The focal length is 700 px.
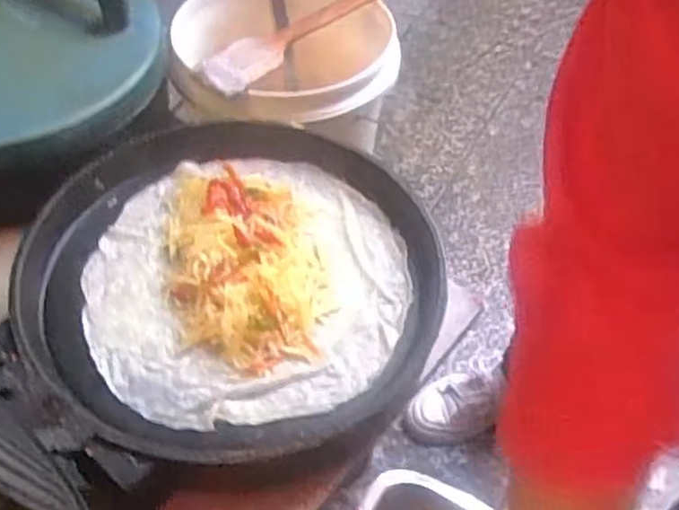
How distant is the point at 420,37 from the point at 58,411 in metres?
1.49

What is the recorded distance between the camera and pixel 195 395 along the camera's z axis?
0.53 m

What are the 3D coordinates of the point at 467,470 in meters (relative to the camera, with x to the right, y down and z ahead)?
(0.181, 0.305, 0.999)

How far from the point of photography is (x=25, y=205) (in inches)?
26.57

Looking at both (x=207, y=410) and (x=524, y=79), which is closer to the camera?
(x=207, y=410)

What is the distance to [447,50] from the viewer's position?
1.73 metres

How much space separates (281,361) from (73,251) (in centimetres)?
21.5

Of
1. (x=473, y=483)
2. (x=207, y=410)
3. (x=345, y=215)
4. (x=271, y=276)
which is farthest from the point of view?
(x=473, y=483)

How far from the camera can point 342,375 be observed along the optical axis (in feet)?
1.80

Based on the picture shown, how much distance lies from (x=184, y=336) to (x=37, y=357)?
112mm

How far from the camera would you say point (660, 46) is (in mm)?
211

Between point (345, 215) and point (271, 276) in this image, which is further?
point (345, 215)

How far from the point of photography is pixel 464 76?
64.78 inches

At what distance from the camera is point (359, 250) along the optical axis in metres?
0.64

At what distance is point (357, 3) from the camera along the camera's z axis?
0.83 meters

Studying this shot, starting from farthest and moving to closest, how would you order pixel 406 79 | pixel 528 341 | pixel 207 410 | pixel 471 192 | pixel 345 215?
pixel 406 79
pixel 471 192
pixel 345 215
pixel 207 410
pixel 528 341

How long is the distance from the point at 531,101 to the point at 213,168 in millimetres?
1090

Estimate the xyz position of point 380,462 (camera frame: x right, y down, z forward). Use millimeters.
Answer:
(59, 300, 1011)

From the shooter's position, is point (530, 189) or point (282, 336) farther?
point (530, 189)

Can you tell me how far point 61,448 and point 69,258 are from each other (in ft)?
0.64

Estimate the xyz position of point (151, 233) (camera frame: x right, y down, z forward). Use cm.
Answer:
(-17.3, -1.9, 63.1)

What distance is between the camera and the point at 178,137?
67.0 cm

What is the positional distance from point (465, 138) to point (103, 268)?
1.04m
